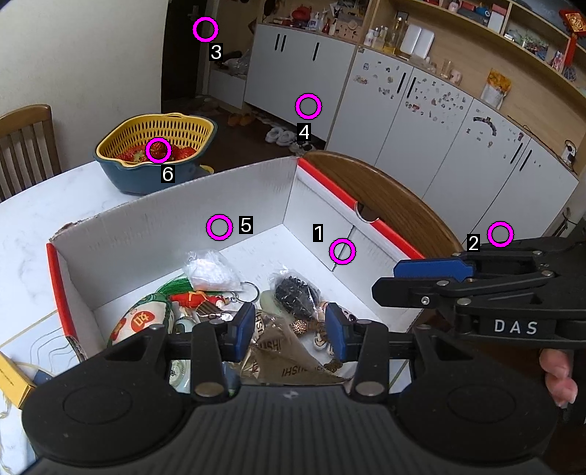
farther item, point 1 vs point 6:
Point 6
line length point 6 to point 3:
109.5 in
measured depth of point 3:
82.4 in
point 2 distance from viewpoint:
53.4 in
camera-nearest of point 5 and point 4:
Point 5
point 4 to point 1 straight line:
75.5 in
